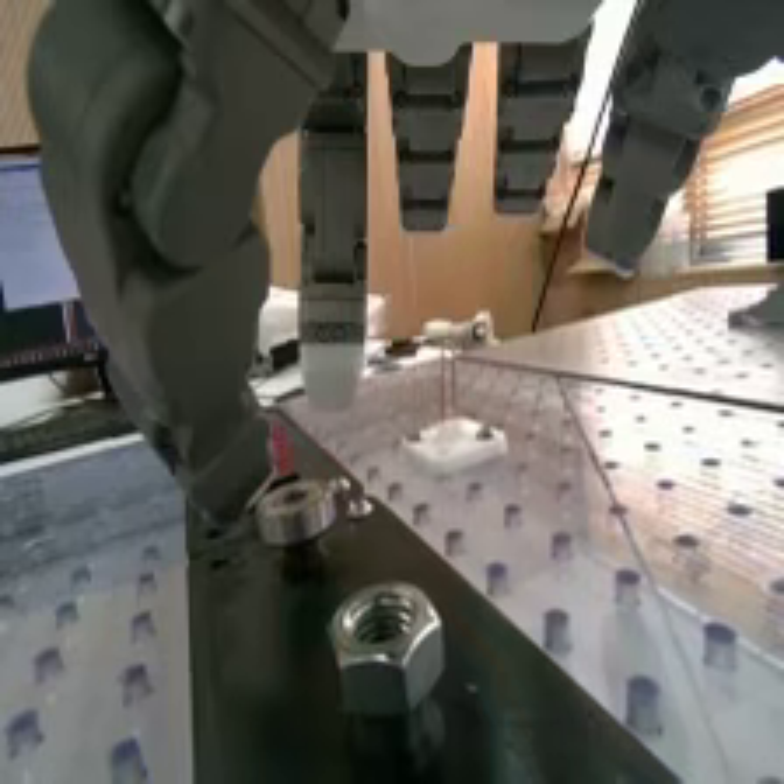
the hex nut seen at (x=404, y=659) width estimate: 1.8 centimeters
foreground pick, the hex nut seen at (x=404, y=659) vs the keyboard seen at (x=85, y=421): the hex nut
distance between the hex nut seen at (x=404, y=659) and the keyboard seen at (x=85, y=421): 91.0 centimeters
